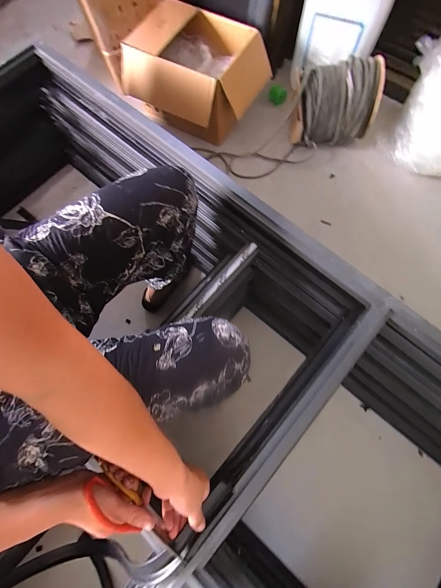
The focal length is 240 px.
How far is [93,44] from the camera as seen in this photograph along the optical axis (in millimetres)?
1258

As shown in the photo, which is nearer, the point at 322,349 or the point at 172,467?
the point at 172,467

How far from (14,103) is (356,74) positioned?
1.227 metres

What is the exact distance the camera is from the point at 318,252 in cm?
51.7

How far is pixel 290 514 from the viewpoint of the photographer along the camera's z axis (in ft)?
2.479

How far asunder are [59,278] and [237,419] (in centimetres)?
62.8

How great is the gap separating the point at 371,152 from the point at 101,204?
1155 millimetres

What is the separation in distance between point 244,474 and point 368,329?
346mm

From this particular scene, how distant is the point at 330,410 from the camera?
0.797 metres

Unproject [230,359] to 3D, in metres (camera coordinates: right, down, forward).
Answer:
(0.014, 0.095, 0.353)

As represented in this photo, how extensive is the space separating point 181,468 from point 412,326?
47.9cm

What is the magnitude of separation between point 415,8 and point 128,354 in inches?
60.47

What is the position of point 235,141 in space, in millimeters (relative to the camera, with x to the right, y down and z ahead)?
(66, -650, 1044)

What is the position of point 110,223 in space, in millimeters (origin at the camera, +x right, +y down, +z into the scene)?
(-184, -119, 408)

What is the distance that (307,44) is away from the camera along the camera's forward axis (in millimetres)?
977

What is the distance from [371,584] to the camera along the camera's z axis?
27.83 inches

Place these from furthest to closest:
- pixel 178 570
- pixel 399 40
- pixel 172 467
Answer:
pixel 399 40 → pixel 178 570 → pixel 172 467

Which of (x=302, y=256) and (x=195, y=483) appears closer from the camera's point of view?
(x=195, y=483)

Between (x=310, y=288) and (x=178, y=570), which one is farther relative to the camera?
(x=310, y=288)

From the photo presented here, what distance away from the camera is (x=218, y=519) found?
0.396 m

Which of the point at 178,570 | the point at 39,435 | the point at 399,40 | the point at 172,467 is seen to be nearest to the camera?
the point at 39,435

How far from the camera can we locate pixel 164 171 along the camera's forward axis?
1.449ft

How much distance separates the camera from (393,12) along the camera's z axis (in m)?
0.904
